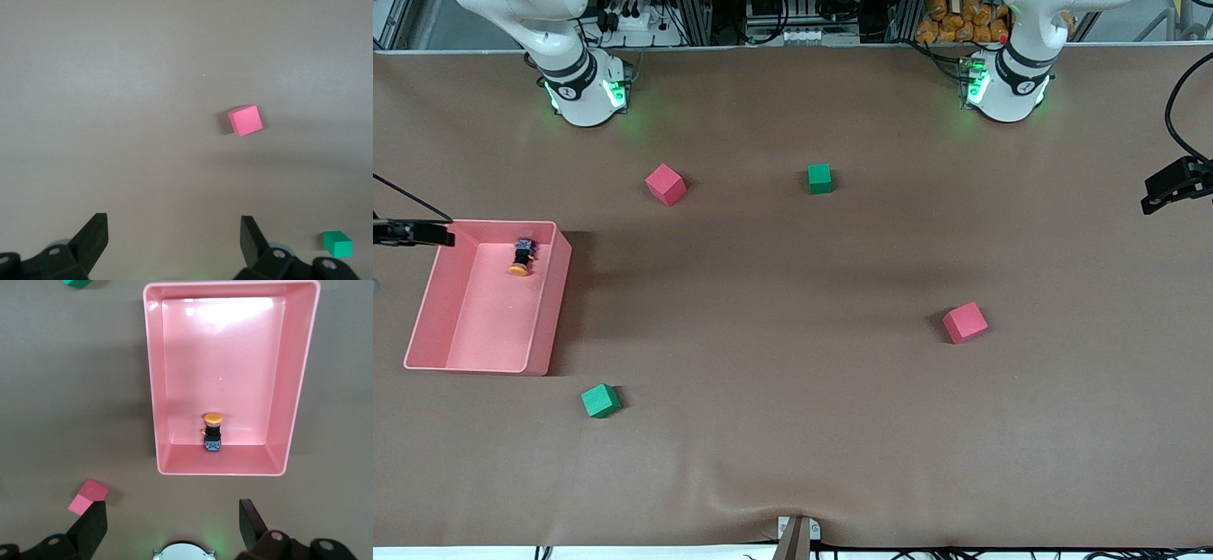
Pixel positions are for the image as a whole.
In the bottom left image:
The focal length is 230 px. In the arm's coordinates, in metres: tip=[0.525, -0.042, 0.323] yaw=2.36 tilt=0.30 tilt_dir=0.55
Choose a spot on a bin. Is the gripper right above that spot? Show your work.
Bin: pixel (295, 385)
Spot straight below the gripper: (192, 386)
Error right in the picture ~ 0.171 m
Error up in the picture ~ 0.028 m
Picture right, in the arm's axes = (cos(yaw), sin(yaw)) = (cos(2.36), sin(2.36)) = (-0.710, 0.704)
Picture up, in the arm's axes = (-sin(yaw), cos(yaw)) = (-0.704, -0.710)
Move = error right * picture right + error up * picture up = 0.171 * (-0.710, 0.704) + 0.028 * (-0.704, -0.710) = (-0.141, 0.101) m
Target = tip + move = (0.525, -0.042) + (-0.141, 0.101) = (0.384, 0.059) m
Length of the move = sqrt((-0.141)**2 + 0.101**2) = 0.173 m
Lined up (within 0.02 m)? 0.173 >= 0.02, so no
